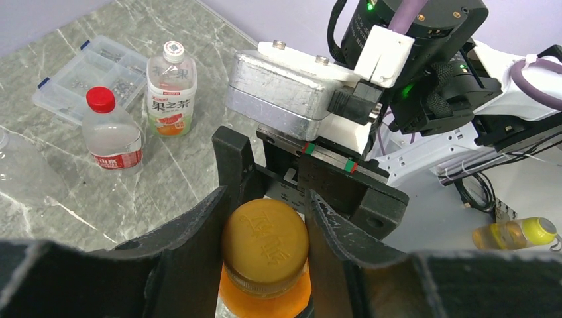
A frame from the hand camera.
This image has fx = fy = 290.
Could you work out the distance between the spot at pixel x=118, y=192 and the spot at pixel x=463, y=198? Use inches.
36 in
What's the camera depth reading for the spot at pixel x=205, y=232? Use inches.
4 in
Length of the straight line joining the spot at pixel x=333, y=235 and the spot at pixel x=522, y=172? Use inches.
48 in
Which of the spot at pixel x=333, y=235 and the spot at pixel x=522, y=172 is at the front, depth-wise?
the spot at pixel x=333, y=235
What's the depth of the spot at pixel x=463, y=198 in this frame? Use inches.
33 in
